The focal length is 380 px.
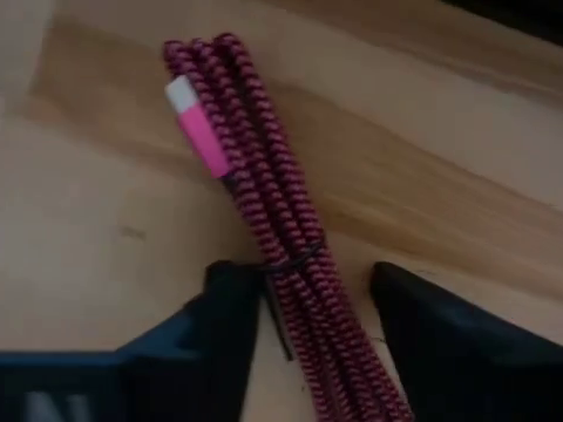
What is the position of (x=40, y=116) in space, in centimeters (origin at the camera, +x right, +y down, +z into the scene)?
(-6.0, -2.3, 9.5)

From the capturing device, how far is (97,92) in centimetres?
9.4

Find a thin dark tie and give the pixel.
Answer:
(292,260)

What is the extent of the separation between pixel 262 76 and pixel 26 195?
0.067 metres

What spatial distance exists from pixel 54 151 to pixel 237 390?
73 millimetres

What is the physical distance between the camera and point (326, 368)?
0.314ft

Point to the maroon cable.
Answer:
(262, 186)

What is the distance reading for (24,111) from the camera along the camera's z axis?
9.5 centimetres

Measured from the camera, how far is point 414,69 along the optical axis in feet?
0.303

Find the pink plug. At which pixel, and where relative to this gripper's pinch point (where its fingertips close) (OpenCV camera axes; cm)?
(196,127), offset (-3.1, -3.9, -2.5)

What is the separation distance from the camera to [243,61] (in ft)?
0.275

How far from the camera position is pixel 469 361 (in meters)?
0.061

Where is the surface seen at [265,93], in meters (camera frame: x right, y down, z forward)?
(-0.004, -0.026, 0.085)

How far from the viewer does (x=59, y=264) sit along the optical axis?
10.1cm

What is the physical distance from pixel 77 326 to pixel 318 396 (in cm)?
6.7

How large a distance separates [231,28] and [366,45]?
0.033 metres

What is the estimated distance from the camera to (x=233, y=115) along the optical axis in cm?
8.5
